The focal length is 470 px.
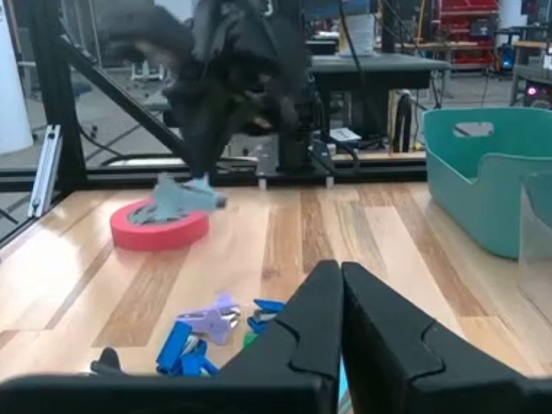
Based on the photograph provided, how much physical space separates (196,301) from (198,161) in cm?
13.5

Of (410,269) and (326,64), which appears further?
(326,64)

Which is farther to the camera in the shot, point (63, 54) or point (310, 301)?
point (63, 54)

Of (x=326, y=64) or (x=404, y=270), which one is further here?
(x=326, y=64)

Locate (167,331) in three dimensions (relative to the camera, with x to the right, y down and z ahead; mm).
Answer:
(-91, 105, 407)

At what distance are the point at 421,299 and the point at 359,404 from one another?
0.371 metres

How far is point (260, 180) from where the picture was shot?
0.754m

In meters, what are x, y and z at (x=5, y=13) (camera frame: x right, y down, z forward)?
(-1.569, -1.121, 2.768)

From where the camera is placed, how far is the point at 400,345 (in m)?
0.067

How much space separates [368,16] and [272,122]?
31.30 inches

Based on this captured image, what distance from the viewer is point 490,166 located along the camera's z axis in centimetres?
46.2

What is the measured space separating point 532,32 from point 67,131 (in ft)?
15.592

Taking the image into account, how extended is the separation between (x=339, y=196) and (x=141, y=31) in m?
0.416

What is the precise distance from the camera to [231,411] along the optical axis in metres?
0.036

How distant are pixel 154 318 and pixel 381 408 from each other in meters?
0.382

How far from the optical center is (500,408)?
1.50 inches

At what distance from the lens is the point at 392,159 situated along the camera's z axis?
803mm

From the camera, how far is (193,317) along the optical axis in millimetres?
405

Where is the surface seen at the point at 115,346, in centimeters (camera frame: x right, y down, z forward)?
(-13.0, 11.3, 39.0)

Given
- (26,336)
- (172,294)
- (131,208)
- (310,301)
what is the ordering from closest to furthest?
(310,301) < (26,336) < (172,294) < (131,208)

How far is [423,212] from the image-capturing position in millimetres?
629

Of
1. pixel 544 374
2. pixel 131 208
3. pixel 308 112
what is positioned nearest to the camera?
pixel 544 374

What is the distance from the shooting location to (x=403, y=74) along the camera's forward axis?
1.188 m
